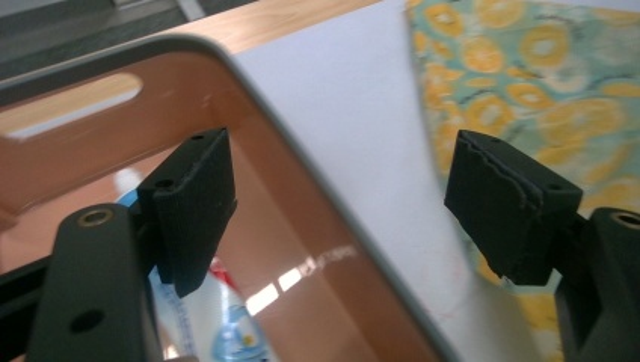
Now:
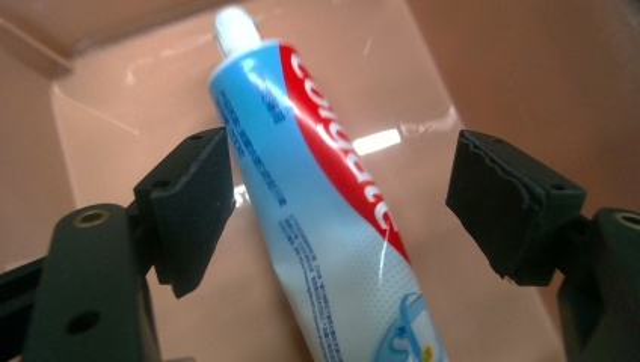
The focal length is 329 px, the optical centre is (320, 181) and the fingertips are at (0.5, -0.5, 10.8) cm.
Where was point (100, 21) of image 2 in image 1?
[41, 189]
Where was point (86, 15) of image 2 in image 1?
[32, 187]
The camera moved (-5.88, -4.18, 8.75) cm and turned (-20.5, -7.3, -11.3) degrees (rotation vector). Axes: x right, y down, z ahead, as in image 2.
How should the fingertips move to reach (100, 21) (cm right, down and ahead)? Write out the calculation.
Same point in image 1: (41, 189)
Lens distortion: small
Corrected for the turn = (41, 189) rotated by (20.5, 7.3, 11.3) degrees = (102, 21)
Disparity in x = 102 - 100 = 2 px, too small to triangulate
Depth: about 14.6 cm
Right of the camera: about -9.9 cm
Down from the camera: about -7.2 cm
From the fingertips = (right, down, depth) - fingertips = (-9.9, -7.2, 14.6) - (0.5, -0.5, 10.8) = (-10.4, -6.7, 3.8) cm
Is that point where the fingertips would close? no
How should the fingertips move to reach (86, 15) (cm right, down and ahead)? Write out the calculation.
Same point in image 1: (32, 187)
Lens distortion: small
Corrected for the turn = (32, 187) rotated by (20.5, 7.3, 11.3) degrees = (94, 17)
Disparity in x = 94 - 86 = 8 px, too small to triangulate
Depth: about 14.2 cm
Right of the camera = (x - centre x) * depth / focal length = (86 - 320) * 14.2 / 329 = -10.1 cm
Down from the camera = (y - centre y) * depth / focal length = (15 - 181) * 14.2 / 329 = -7.2 cm
From the fingertips = (right, down, depth) - fingertips = (-10.1, -7.2, 14.2) - (0.5, -0.5, 10.8) = (-10.6, -6.7, 3.4) cm
Is that point where the fingertips would close? no
